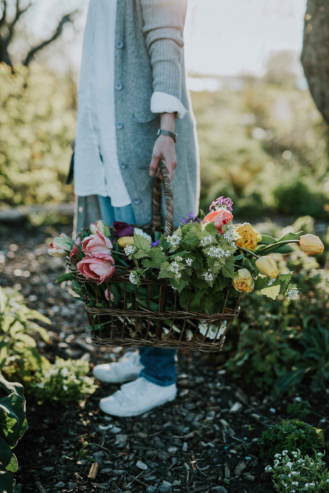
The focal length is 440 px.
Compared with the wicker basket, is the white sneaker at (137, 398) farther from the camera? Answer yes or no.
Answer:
Yes.
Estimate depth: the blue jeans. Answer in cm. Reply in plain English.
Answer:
The blue jeans sit about 140 cm away.
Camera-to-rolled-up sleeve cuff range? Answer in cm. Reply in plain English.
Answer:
About 119 cm from the camera.
